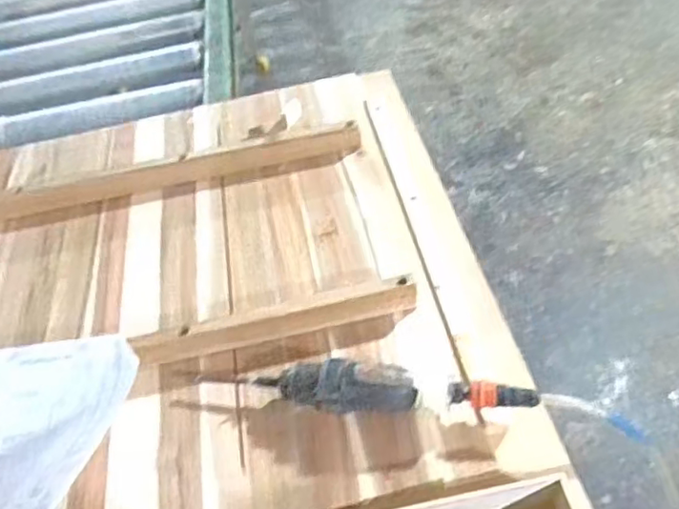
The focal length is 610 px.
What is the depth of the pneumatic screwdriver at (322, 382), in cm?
62.5
